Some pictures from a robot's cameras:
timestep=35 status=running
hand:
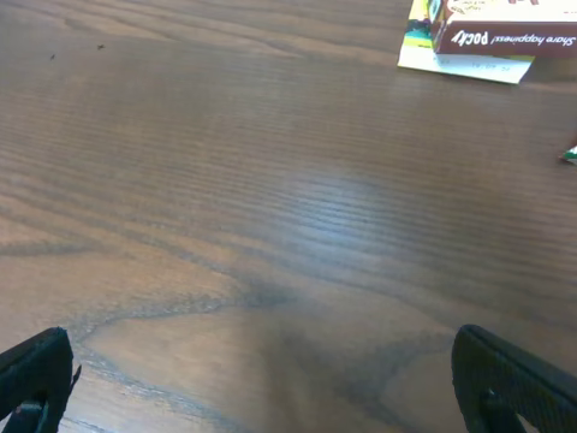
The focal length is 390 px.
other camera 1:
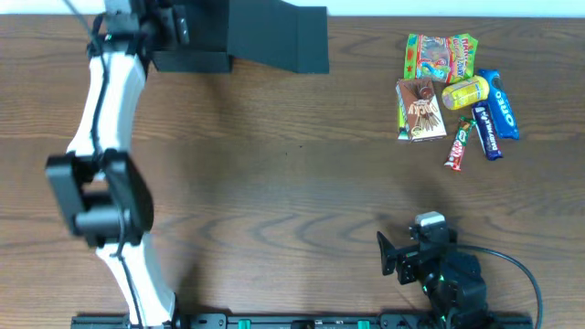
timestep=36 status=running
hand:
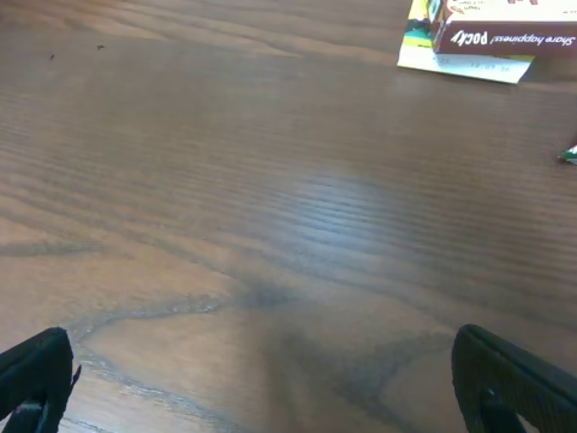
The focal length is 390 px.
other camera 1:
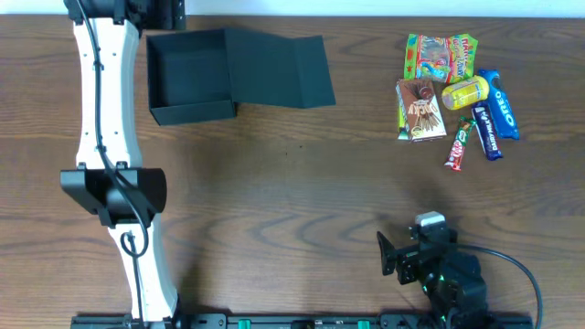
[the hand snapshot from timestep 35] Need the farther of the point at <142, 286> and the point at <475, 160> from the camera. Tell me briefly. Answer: The point at <475, 160>, I'd say.
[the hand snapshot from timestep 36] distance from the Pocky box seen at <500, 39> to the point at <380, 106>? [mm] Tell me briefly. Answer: Close to 81 millimetres.
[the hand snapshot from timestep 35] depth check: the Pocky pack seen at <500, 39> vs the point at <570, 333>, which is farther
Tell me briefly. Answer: The more distant is the Pocky pack seen at <500, 39>.
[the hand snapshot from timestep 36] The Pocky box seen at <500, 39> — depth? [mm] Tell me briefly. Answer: The Pocky box seen at <500, 39> sits about 249 millimetres away.
